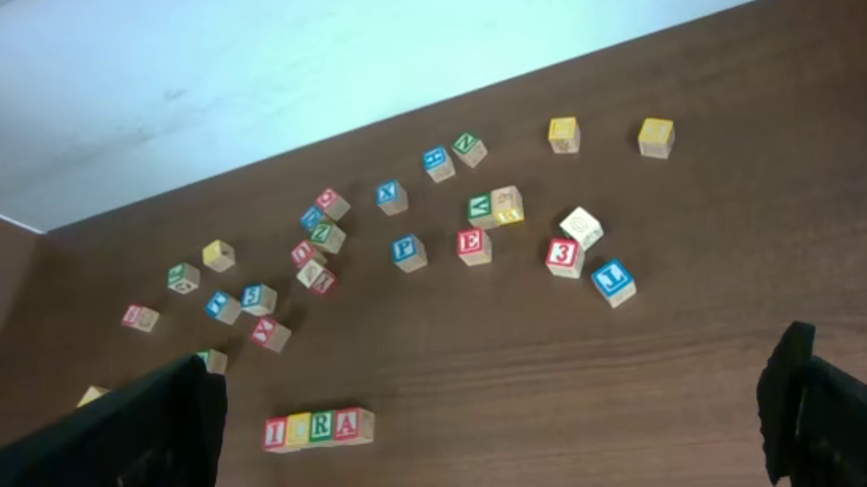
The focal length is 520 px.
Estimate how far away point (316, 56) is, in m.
0.70
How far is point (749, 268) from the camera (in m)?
0.49
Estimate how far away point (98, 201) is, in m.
0.94
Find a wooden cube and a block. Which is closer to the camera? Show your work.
Wooden cube: at (564, 133), depth: about 62.2 cm
Block: at (611, 279), depth: about 50.8 cm
Depths: 50.8 < 62.2
Closer to the camera: block
